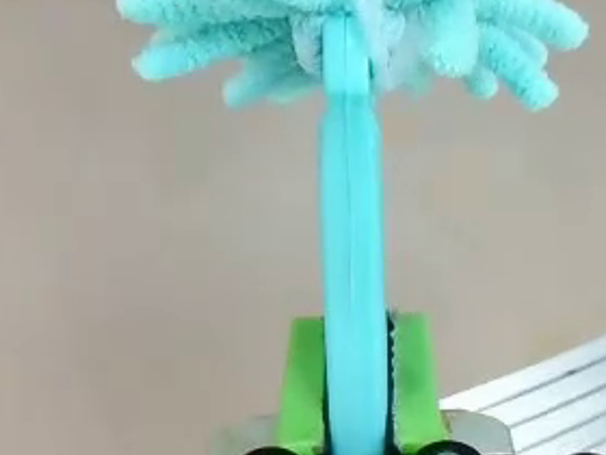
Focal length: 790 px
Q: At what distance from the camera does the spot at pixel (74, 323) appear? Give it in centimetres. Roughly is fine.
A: 57 cm
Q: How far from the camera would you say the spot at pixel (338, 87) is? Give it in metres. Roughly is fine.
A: 0.12 m
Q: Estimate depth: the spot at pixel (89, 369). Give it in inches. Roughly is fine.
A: 22 in
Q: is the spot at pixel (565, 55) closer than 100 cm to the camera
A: Yes
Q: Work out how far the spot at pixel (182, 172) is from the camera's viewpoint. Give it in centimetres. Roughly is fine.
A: 57 cm
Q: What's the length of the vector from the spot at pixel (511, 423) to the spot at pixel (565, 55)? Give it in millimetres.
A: 386 mm
